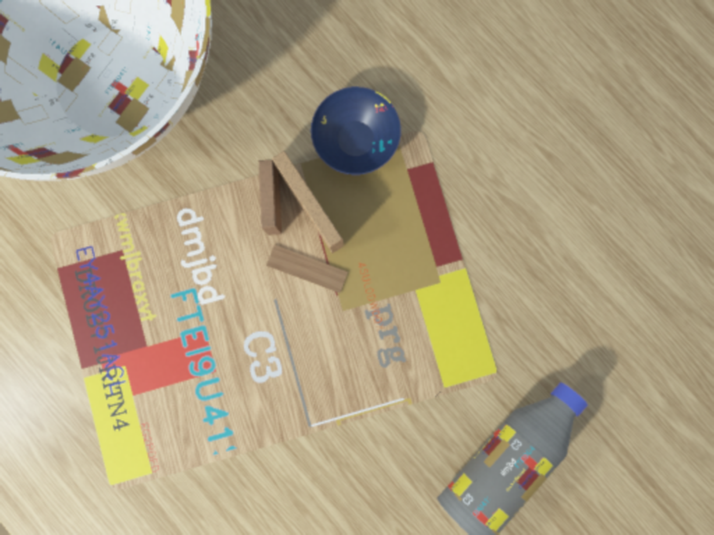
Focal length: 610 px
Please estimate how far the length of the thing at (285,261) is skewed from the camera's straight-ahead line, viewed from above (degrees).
68

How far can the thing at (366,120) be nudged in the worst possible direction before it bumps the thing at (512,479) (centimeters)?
25.4

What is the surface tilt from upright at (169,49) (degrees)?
38

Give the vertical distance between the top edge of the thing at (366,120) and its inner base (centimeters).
2.6

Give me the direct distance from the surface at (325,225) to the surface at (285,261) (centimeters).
7.0

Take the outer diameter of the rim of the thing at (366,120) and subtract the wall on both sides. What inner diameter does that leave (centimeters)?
8.3

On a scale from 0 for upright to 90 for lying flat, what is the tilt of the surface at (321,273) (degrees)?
90

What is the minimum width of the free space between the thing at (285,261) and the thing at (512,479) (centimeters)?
19.1

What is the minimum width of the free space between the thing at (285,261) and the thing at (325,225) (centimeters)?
1.2

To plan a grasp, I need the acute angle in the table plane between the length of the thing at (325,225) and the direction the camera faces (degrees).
32

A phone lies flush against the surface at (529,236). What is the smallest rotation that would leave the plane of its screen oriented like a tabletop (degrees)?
0

